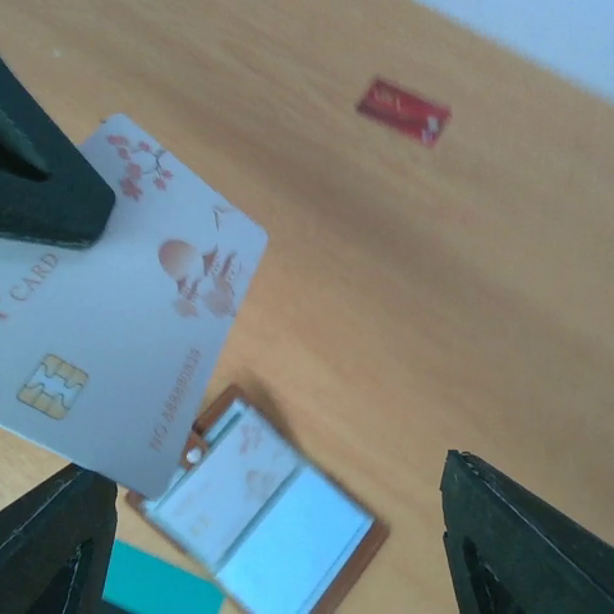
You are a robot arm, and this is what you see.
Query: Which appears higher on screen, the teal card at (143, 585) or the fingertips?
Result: the fingertips
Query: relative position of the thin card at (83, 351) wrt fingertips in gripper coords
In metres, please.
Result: 0.040 meters to the left, then 0.019 meters up, then 0.016 meters forward
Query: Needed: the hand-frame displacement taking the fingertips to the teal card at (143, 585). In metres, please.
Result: 0.090 meters to the left, then 0.242 meters down, then 0.146 meters forward
